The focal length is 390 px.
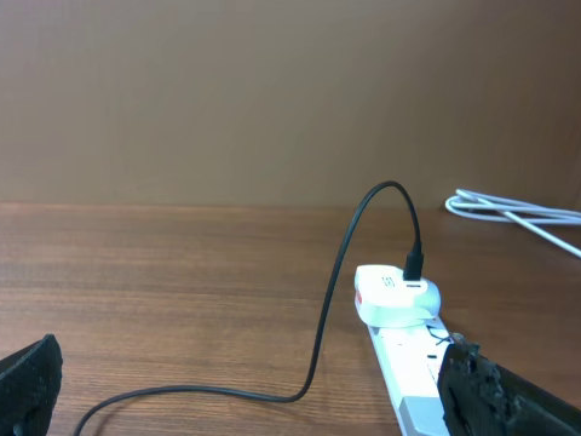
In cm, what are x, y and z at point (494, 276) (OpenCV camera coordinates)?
(24.4, 7.1, 49.7)

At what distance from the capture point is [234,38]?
53.3cm

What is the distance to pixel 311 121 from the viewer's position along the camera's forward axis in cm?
59.5

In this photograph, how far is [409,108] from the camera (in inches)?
23.63

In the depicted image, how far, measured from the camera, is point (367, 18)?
54.0 cm

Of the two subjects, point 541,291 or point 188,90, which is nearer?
point 541,291

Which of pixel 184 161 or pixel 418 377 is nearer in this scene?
pixel 418 377

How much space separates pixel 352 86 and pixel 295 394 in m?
0.431

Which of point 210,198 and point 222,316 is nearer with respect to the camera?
point 222,316

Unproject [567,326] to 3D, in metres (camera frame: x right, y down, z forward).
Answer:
(0.276, 0.109, 0.420)

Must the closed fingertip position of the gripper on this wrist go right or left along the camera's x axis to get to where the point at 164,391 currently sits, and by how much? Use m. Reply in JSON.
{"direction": "left", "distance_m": 0.091}

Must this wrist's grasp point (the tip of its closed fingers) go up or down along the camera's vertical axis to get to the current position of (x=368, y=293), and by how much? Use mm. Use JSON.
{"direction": "down", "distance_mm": 32}

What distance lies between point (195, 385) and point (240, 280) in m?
0.155

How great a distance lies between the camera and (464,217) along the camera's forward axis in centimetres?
64.8

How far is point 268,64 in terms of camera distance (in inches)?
21.77

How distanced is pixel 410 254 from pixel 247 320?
16.7 centimetres

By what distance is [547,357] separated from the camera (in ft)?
1.232

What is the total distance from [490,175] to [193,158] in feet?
1.559

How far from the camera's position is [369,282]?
1.200 feet

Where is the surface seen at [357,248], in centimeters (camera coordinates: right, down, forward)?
(8.8, 4.1, 53.7)

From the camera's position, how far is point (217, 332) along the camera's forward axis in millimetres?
369

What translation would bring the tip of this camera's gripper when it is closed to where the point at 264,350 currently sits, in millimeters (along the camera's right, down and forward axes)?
(-14, 85, 259)

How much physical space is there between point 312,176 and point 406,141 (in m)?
0.151

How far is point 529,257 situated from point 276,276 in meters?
0.340

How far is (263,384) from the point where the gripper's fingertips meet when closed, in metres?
0.247

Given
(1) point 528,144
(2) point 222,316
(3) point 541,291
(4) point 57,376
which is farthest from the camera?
(1) point 528,144

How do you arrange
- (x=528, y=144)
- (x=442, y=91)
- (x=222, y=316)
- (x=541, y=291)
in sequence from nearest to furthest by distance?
(x=222, y=316)
(x=541, y=291)
(x=442, y=91)
(x=528, y=144)
